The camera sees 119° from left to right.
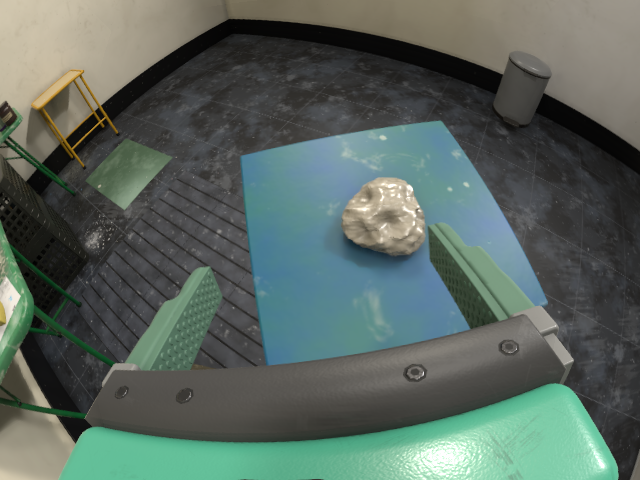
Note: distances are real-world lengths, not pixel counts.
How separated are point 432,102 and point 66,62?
2177 mm

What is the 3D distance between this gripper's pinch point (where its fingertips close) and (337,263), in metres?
0.188

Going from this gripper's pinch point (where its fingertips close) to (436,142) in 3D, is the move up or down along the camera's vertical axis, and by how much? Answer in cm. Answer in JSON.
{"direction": "up", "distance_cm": 15.9}

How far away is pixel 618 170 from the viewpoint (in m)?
1.214

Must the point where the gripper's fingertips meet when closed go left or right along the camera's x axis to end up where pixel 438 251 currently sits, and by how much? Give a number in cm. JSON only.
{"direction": "right", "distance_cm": 5.3}

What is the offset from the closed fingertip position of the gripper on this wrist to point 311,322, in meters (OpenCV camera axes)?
(-0.008, 0.072, 0.154)

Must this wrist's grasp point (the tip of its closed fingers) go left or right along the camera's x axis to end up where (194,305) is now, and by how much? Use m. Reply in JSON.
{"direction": "left", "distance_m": 0.055}

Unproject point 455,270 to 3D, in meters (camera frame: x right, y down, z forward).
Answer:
(0.052, 0.012, 0.110)

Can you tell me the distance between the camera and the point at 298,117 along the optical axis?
1470mm

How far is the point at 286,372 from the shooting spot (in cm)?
6.2

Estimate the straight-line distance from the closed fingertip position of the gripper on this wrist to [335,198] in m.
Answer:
0.241

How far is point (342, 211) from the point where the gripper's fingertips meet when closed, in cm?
22.8

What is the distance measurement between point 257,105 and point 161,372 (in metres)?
1.703

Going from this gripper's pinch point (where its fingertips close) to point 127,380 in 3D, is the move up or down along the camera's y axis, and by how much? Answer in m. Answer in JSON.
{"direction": "down", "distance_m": 0.026}

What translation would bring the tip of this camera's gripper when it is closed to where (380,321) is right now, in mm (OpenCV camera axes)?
(62, 71, 150)

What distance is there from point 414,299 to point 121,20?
227.7cm

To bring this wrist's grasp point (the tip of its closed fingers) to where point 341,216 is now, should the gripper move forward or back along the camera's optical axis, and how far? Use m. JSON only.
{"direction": "forward", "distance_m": 0.217}

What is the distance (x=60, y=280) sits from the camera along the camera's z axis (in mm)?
1012

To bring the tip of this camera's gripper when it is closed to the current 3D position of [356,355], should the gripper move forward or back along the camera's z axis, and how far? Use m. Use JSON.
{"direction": "back", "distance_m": 0.089}

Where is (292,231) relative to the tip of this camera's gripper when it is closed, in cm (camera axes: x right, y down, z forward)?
(-3.2, -2.2, 21.1)
